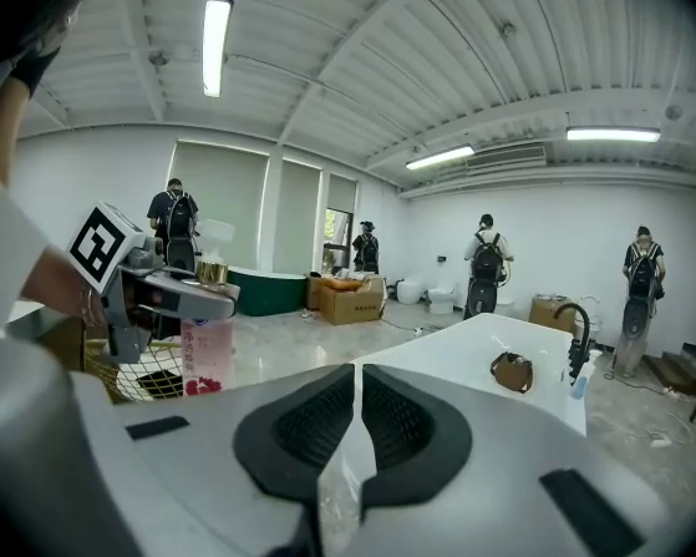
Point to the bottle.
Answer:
(208, 344)

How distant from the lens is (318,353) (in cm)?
169.4

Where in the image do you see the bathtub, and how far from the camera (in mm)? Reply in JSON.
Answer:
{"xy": [484, 344], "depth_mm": 1229}

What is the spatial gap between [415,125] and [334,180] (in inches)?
72.38

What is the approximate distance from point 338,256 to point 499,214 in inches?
128.20

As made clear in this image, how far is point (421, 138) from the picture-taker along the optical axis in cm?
225.1

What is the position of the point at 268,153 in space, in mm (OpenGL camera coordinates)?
(-1361, 2076, -2697)

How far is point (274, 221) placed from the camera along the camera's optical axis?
3.04 metres

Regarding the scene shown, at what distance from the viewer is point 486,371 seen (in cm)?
115.8

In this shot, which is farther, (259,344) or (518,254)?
(518,254)

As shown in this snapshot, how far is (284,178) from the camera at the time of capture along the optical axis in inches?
117.77

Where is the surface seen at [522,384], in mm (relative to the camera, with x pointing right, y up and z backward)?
(1168, -732, -879)

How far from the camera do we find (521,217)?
2353 mm

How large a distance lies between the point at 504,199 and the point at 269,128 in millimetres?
4121

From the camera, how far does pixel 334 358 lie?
1.64 meters

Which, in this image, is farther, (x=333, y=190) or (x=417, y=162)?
(x=333, y=190)

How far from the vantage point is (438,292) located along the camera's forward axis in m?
3.19

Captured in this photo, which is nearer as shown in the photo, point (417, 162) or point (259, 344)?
point (259, 344)

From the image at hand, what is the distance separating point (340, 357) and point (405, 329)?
1.15 meters
